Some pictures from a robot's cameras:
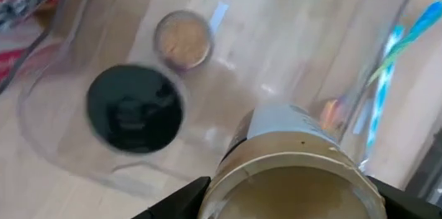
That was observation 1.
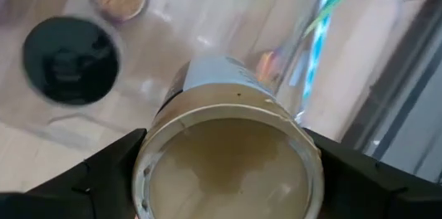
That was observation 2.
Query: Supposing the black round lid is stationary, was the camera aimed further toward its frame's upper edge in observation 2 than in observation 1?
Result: no
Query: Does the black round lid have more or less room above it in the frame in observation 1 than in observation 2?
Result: more
